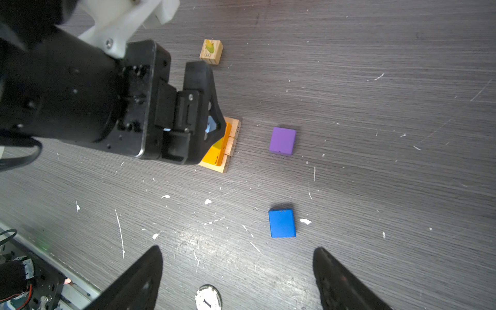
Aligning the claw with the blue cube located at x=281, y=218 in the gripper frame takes 6 cm to the right and 7 cm down.
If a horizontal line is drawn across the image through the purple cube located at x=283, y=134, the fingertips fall below it.
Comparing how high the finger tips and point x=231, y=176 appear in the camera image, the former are lower.
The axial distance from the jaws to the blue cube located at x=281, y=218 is 10 cm.
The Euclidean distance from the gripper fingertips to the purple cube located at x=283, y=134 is 16 cm.
